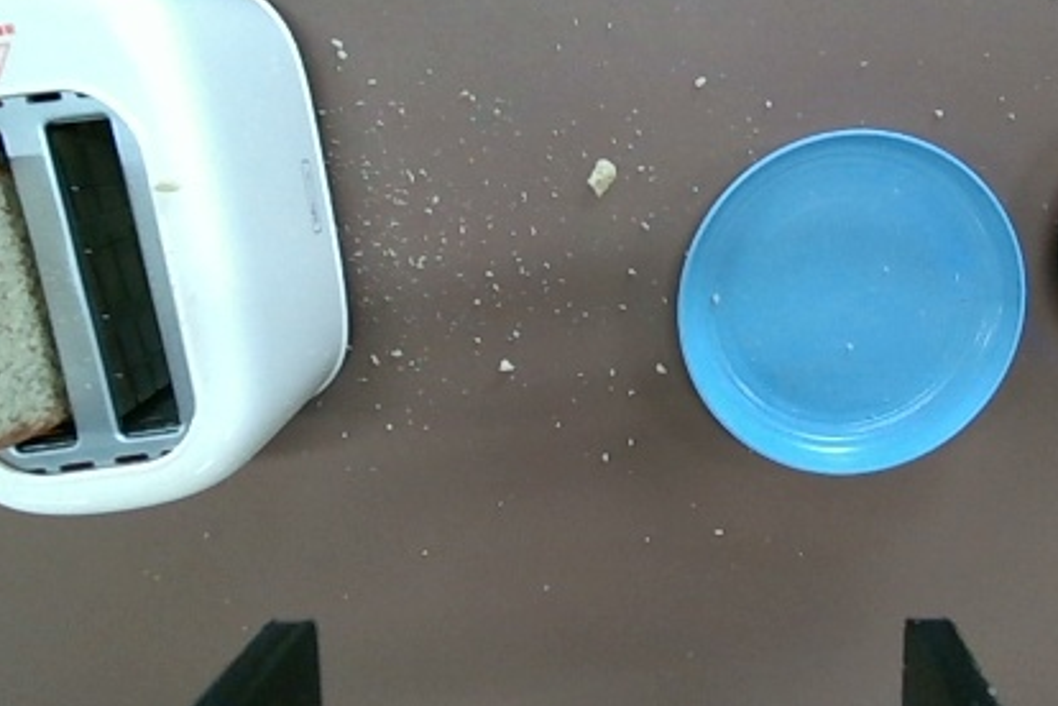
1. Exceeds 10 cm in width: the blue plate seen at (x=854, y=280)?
yes
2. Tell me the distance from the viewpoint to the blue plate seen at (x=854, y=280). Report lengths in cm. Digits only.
57.0
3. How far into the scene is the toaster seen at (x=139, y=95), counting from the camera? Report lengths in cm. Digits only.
37.3
